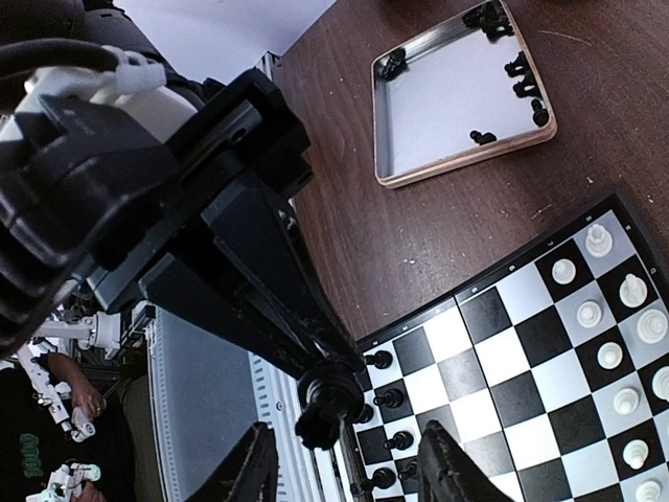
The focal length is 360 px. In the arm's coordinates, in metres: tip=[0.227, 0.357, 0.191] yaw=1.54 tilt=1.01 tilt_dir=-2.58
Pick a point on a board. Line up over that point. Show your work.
Board: at (496, 360)
Where the gripper would land: (507, 393)
Gap right in the picture ≈ -0.006 m
Gap up in the picture ≈ 0.023 m
Picture right, in the arm's axes = (cos(yaw), sin(yaw)) = (cos(1.54), sin(1.54)) = (0.031, 1.000)
Picture up, in the arm's axes = (-sin(yaw), cos(yaw)) = (-1.000, 0.031)
Move = gap right × picture right + gap up × picture up = -0.006 × (0.031, 1.000) + 0.023 × (-1.000, 0.031) = (-0.023, -0.005) m
Target = tip + move = (0.227, 0.357) + (-0.023, -0.005) = (0.204, 0.352) m
Length of the move = √((-0.023)² + (-0.005)²) = 0.024 m
Lined up to begin with (within 0.02 m)? 0.024 ≥ 0.02, so no
